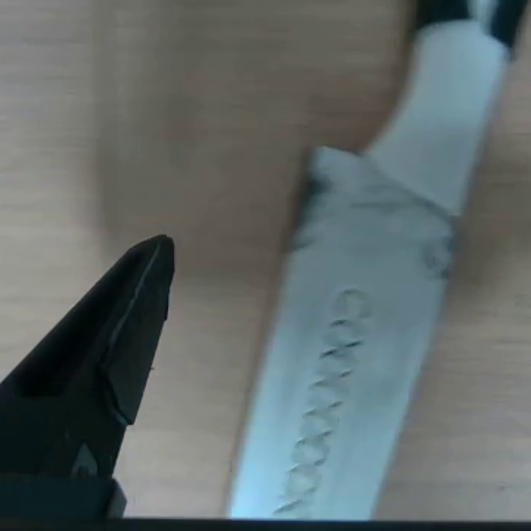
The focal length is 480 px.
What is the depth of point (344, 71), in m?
0.122
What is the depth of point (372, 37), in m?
0.121
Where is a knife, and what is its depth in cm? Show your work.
Position in the image: (363, 286)
Endpoints: (294, 234), (448, 278)
Span in pixels = √((448 − 294)² + (278 − 234)²) = 160 px
True span ≈ 4.1 cm
Distance = focal length × true span ÷ span in pixels = 480 × 4.1 ÷ 160 = 12.3 cm
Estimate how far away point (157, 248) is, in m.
0.110
